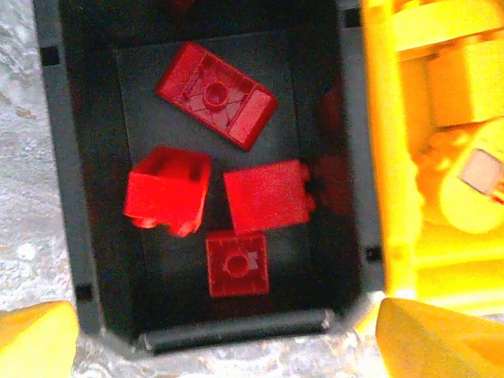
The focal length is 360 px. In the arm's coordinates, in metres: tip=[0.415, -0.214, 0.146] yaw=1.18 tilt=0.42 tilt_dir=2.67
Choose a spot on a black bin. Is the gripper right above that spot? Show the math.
Black bin: pixel (112, 25)
Where the gripper would land: (217, 246)
Gap right in the picture ≈ -0.049 m
Gap up in the picture ≈ 0.109 m
Picture right, in the arm's axes = (cos(yaw), sin(yaw)) = (cos(1.18), sin(1.18)) = (0.381, 0.925)
Picture up, in the arm's axes = (-sin(yaw), cos(yaw)) = (-0.925, 0.381)
Move = gap right · picture right + gap up · picture up = -0.049 · (0.381, 0.925) + 0.109 · (-0.925, 0.381) = (-0.119, -0.004) m
Target = tip + move = (0.415, -0.214) + (-0.119, -0.004) = (0.296, -0.218) m
Length of the move = √((-0.119)² + (-0.004)²) = 0.119 m
Lined up (within 0.02 m)? 0.119 ≥ 0.02, so no
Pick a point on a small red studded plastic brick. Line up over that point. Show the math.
Small red studded plastic brick: pixel (236, 257)
Where the gripper would land: (217, 246)
Gap right in the picture ≈ 0.011 m
Gap up in the picture ≈ -0.008 m
Picture right, in the arm's axes = (cos(yaw), sin(yaw)) = (cos(1.18), sin(1.18)) = (0.381, 0.925)
Picture up, in the arm's axes = (-sin(yaw), cos(yaw)) = (-0.925, 0.381)
Move = gap right · picture right + gap up · picture up = 0.011 · (0.381, 0.925) + (-0.008) · (-0.925, 0.381) = (0.012, 0.007) m
Target = tip + move = (0.415, -0.214) + (0.012, 0.007) = (0.427, -0.207) m
Length of the move = √(0.012² + 0.007²) = 0.014 m
Lined up before the move (within 0.02 m)? 0.014 < 0.02, so yes
